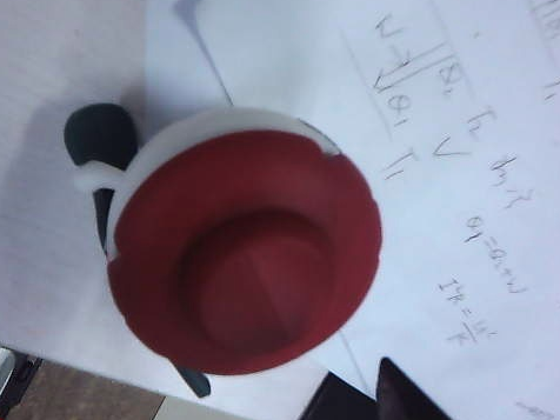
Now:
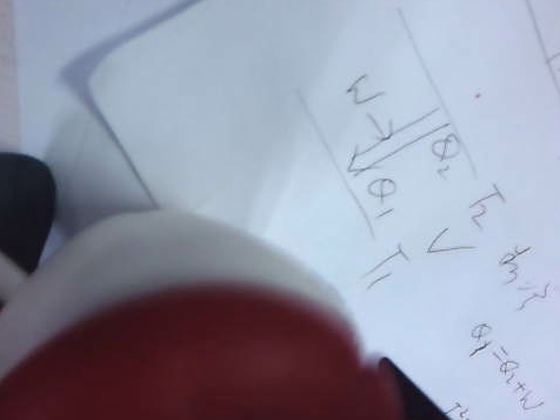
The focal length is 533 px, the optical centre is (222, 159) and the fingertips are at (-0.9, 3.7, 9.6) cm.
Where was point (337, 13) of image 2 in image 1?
out of view
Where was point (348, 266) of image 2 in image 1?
[371, 161]
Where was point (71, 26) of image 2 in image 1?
out of view
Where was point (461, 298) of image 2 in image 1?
[459, 194]
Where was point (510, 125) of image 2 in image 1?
[501, 59]
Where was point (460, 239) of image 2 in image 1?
[459, 146]
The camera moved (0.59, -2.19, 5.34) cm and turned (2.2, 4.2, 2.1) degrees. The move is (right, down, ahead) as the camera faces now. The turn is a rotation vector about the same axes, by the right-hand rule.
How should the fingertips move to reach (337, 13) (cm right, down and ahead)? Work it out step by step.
Match in image 1: out of view, so can't triangulate
Depth ≈ 12.4 cm
Right of the camera = (x - centre x) · depth / focal length = (337 - 222) · 12.4 / 533 = 2.7 cm
Down from the camera = (y - centre y) · depth / focal length = (13 - 159) · 12.4 / 533 = -3.4 cm
From the fingertips = (right, down, depth) - fingertips = (2.7, -3.4, 12.4) - (-0.9, 3.7, 9.6) = (3.6, -7.1, 2.8) cm
Between the fingers? no
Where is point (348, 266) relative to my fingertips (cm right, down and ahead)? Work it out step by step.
Match in image 1: (371, 161)
Lens distortion: small
Corrected for the turn = (371, 161) rotated by (-2.2, -4.2, -2.1) degrees = (330, 177)
Parallax in y = 177 - 266 = -89 px
Pixels from centre = 177 - 159 = 18 px
Depth = (focal length · move down - pixels from centre · move ahead) / parallax = (533 · (-2.19) - 18 · 5.34) / (-89) = (-1167.27 - 96.12) / (-89) = -1263.39 / (-89) = 14.2 cm
Right of the camera = (x - centre x) · depth / focal length = (348 - 222) · 14.2 / 533 = 3.4 cm
Down from the camera = (y - centre y) · depth / focal length = (266 - 159) · 14.2 / 533 = 2.9 cm
From the fingertips = (right, down, depth) - fingertips = (3.4, 2.9, 14.2) - (-0.9, 3.7, 9.6) = (4.3, -0.8, 4.6) cm
Between the fingers? no
